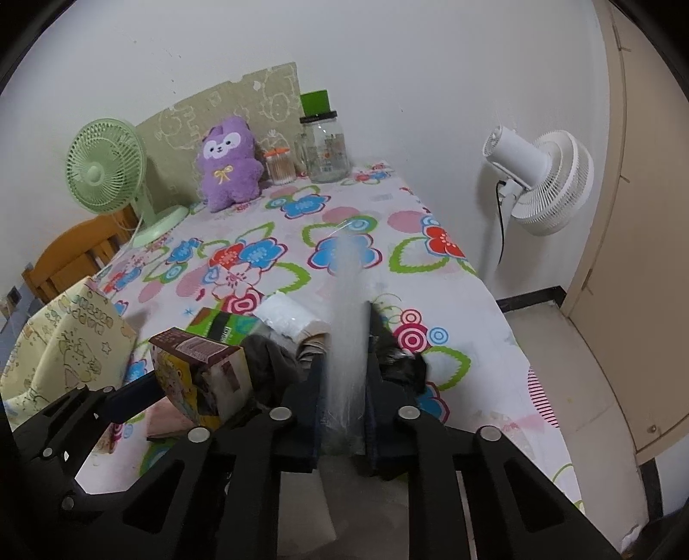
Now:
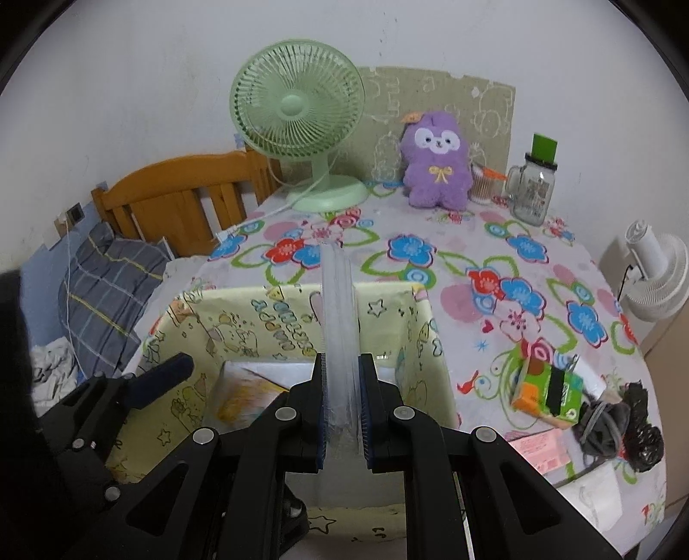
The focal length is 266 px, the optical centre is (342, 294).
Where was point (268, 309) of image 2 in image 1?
[52, 317]
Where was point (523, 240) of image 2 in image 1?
[304, 200]
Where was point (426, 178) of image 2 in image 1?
[212, 184]
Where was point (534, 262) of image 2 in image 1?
[300, 216]
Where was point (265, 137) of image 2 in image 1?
[90, 202]
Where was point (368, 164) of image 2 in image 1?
[192, 188]
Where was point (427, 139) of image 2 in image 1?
[211, 149]
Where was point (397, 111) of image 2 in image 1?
[198, 134]
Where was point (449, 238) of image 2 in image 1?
[221, 228]
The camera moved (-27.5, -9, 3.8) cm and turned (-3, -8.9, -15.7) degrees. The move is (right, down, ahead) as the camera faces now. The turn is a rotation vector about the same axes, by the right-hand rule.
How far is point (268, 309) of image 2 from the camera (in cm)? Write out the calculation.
Match in image 1: (52, 317)
Lens distortion: too large to triangulate
Depth by eye ≈ 19.2 cm
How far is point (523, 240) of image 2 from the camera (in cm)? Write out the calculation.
Match in image 1: (304, 200)
Lens distortion: too large to triangulate
Depth by eye ≈ 38.7 cm
